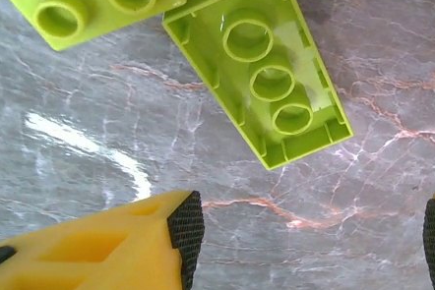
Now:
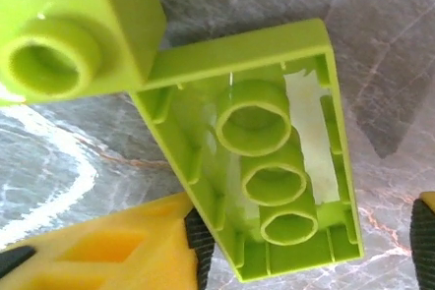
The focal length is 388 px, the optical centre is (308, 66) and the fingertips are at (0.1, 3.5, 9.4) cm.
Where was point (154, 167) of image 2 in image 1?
[202, 88]
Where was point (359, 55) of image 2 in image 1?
out of view
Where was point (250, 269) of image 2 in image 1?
[272, 158]
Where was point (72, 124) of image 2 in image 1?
[141, 62]
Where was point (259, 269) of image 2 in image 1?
[279, 157]
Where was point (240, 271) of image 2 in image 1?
[265, 160]
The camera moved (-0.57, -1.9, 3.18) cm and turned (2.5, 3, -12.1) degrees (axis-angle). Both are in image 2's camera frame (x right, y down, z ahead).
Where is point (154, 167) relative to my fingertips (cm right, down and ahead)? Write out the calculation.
Match in image 1: (202, 88)
Lens distortion: small
With the camera's turn undone = (202, 88) rotated by (-2.5, -3, 12.1) degrees = (176, 80)
Shift in y = 80 - 167 = -87 px
Pixels from centre = 80 - 66 = 14 px
Depth = (focal length * move down - pixels from centre * move ahead) / shift = (388 * (-1.9) - 14 * 3.18) / (-87) = (-737.2 - 44.52) / (-87) = -781.72 / (-87) = 9.0 cm
Right of the camera = (x - centre x) * depth / focal length = (154 - 308) * 9.0 / 388 = -3.6 cm
Down from the camera = (y - centre y) * depth / focal length = (167 - 66) * 9.0 / 388 = 2.3 cm
Offset = (right, down, depth) - fingertips = (-3.6, 2.3, 9.0) - (0.1, 3.5, 9.4) = (-3.7, -1.2, -0.4) cm
Between the fingers? maybe
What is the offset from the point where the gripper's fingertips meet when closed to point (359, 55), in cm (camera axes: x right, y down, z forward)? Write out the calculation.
Match in image 1: out of view, so can't triangulate
Estimated depth: about 7.7 cm
Right of the camera = (x - centre x) * depth / focal length = (359 - 308) * 7.7 / 388 = 1.0 cm
Down from the camera = (y - centre y) * depth / focal length = (55 - 66) * 7.7 / 388 = -0.2 cm
Offset = (right, down, depth) - fingertips = (1.0, -0.2, 7.7) - (0.1, 3.5, 9.4) = (0.9, -3.7, -1.7) cm
Between the fingers? no
